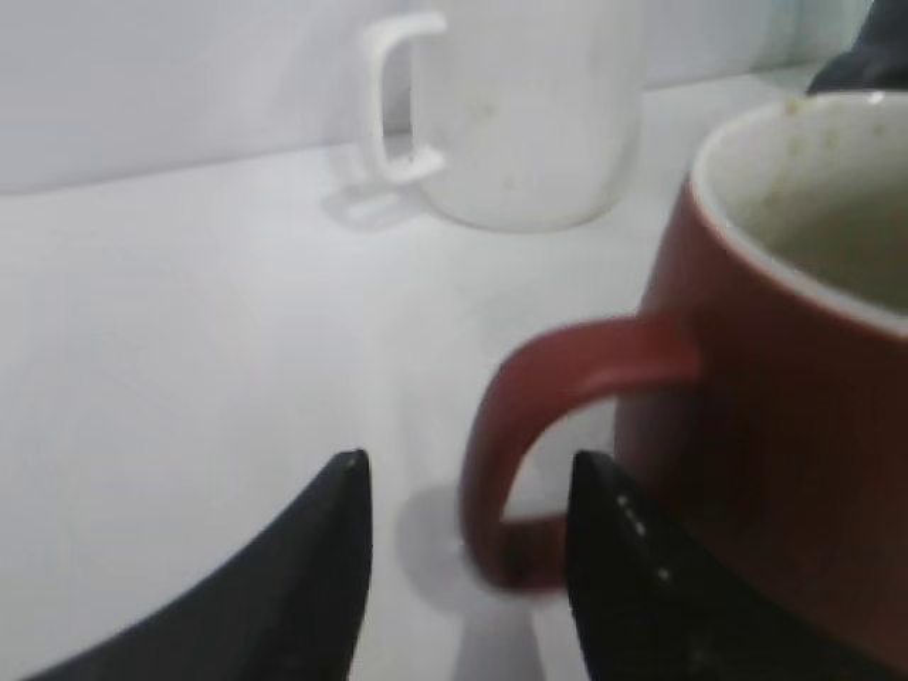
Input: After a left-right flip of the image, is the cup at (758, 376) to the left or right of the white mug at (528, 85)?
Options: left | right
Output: left
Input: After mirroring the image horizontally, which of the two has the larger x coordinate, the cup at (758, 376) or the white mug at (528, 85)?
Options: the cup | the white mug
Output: the white mug
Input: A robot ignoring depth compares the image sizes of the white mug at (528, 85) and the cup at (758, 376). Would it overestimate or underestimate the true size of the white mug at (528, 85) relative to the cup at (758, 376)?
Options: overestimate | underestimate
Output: underestimate
